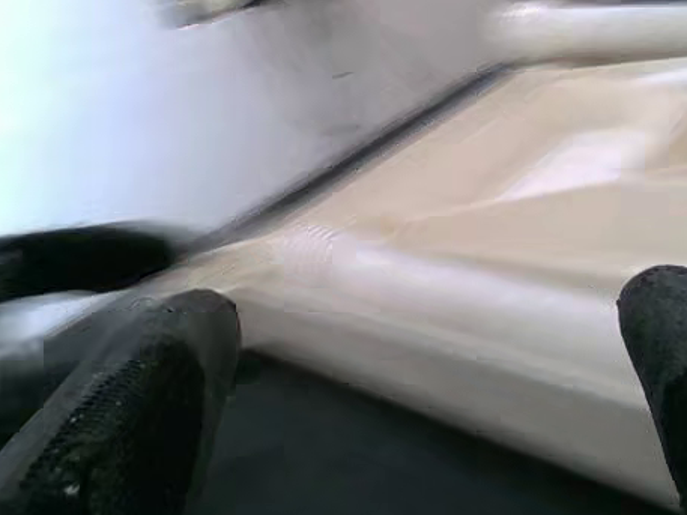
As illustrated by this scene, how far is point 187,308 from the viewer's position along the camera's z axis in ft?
0.29

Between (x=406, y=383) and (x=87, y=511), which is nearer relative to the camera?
(x=87, y=511)

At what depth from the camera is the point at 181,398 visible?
0.260 ft

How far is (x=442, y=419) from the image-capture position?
0.23m

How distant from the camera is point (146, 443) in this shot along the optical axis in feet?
0.24

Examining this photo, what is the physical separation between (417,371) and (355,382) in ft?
0.13

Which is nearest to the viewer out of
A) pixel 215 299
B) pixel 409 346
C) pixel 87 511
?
pixel 87 511

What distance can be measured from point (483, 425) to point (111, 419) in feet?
0.57

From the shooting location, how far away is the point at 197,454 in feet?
0.27

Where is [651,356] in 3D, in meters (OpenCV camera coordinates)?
(0.045, 0.014, 0.087)

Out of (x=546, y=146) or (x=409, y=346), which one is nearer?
(x=409, y=346)

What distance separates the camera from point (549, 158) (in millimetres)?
348

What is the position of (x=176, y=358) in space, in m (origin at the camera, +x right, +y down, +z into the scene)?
(-0.021, 0.013, 0.078)

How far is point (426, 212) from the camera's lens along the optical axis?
1.012ft

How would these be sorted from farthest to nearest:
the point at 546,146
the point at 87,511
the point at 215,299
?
the point at 546,146, the point at 215,299, the point at 87,511

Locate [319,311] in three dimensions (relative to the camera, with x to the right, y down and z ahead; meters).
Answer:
(-0.010, 0.022, 0.252)

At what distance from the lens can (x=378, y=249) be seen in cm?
25.3

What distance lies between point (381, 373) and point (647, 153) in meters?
0.20

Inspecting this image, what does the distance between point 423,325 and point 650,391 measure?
0.435 ft

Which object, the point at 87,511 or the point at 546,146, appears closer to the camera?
the point at 87,511

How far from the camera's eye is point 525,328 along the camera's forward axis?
0.649 ft
